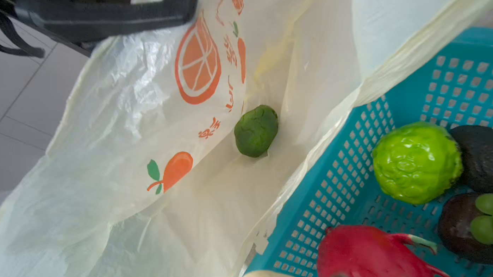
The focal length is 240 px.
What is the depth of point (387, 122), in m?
0.265
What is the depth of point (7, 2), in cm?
13.2
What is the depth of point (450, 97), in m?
0.234
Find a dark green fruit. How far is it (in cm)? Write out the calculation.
Position in the image: (255, 131)
Opposite edges: (241, 152), (271, 108)
Size in pixels = √((271 - 241)² + (152 - 108)²) = 53 px
True size ≈ 7.7 cm
Depth = focal length × true size / size in pixels = 240 × 7.7 / 53 = 34.9 cm
